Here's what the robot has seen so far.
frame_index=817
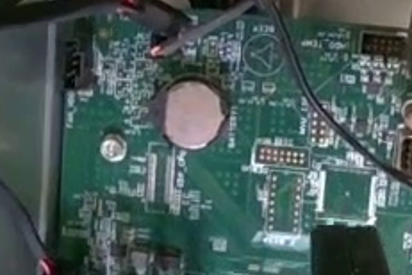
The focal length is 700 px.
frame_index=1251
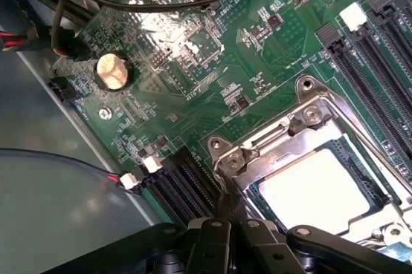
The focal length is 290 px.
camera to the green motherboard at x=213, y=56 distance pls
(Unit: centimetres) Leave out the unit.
14.9

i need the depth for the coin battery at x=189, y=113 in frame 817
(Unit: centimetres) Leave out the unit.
21.0

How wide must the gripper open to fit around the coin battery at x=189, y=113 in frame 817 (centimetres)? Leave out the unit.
2.2

